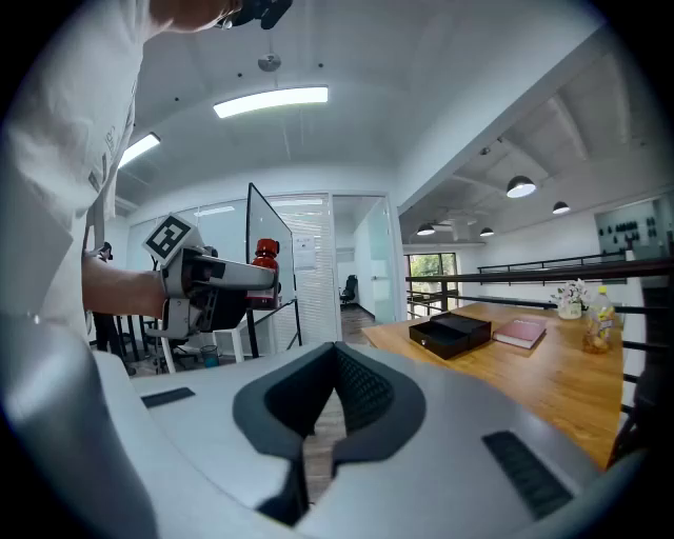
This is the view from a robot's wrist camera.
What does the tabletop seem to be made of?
The tabletop seems to be made of wood.
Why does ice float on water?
Ice floats because it is less dense than liquid water.
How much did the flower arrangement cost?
I can't tell its price from the photo.
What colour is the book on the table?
The book is a dark pinkish red.
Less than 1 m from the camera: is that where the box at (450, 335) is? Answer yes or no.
yes
